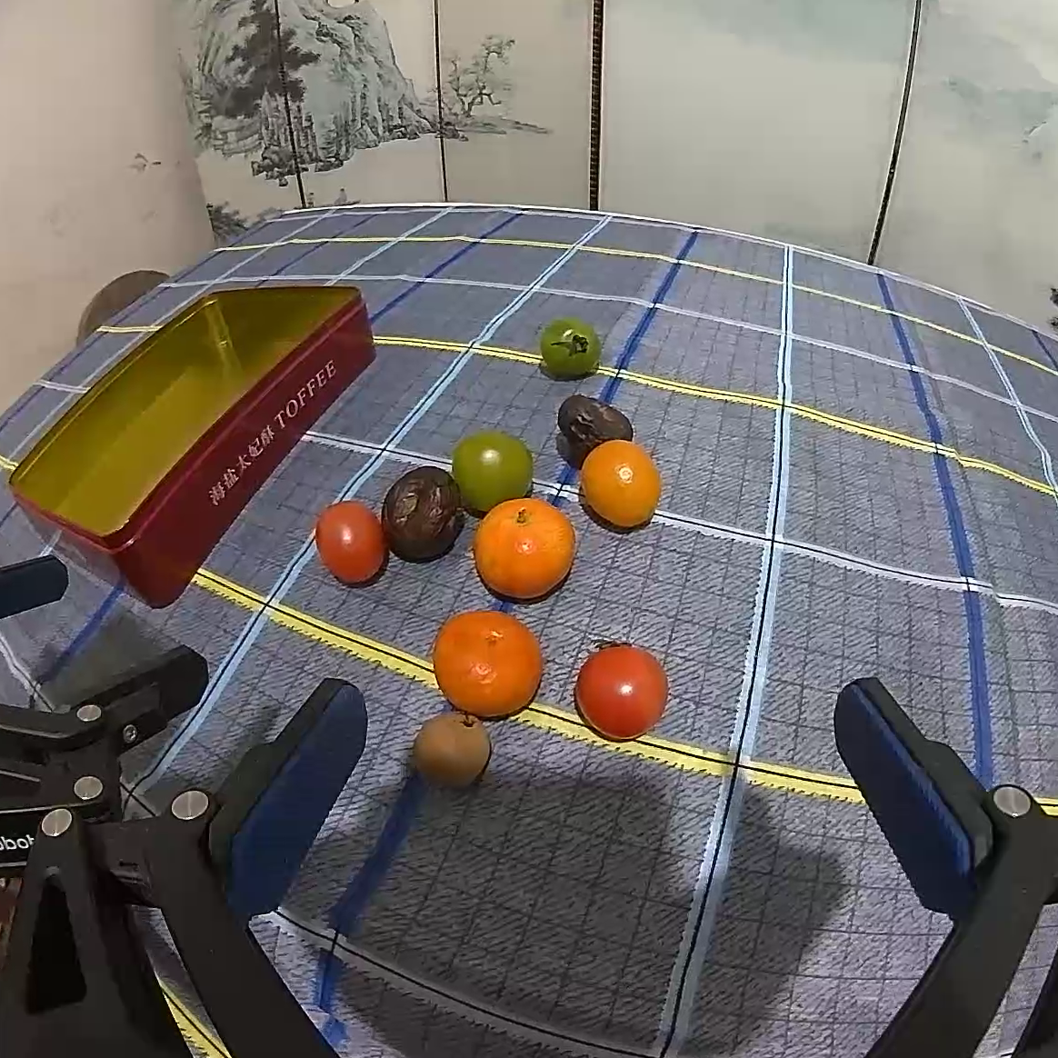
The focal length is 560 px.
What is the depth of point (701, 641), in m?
0.216
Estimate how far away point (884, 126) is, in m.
0.625
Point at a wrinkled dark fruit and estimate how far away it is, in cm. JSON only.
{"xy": [424, 504], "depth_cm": 22.8}
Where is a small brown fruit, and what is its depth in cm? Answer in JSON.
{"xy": [450, 750], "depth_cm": 16.1}
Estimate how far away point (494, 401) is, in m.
0.322
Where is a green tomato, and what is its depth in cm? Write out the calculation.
Location: (491, 466)
Edge pixels: (456, 482), (530, 452)
Size in the image = sqrt((530 - 456)^2 + (482 - 452)^2) = 80 px
Physical size: about 3.6 cm
Depth = focal length * physical size / size in the image = 560 * 3.6 / 80 = 25.2 cm
